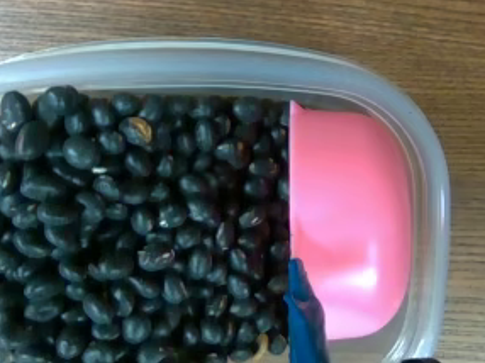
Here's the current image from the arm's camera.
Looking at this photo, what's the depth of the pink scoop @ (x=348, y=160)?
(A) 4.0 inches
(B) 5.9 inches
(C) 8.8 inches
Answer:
B
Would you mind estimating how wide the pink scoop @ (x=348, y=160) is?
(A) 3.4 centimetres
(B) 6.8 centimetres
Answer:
A
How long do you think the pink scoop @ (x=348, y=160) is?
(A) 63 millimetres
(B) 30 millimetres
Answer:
A
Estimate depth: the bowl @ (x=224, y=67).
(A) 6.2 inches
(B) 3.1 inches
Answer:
A
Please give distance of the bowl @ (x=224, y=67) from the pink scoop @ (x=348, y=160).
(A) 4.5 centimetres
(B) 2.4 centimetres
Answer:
A
